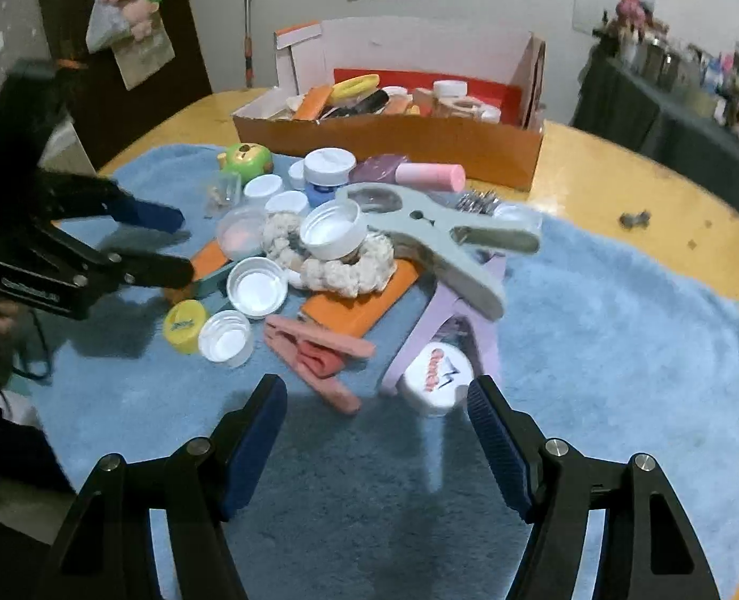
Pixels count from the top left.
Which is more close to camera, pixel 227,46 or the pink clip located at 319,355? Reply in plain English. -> The pink clip located at 319,355, it seems.
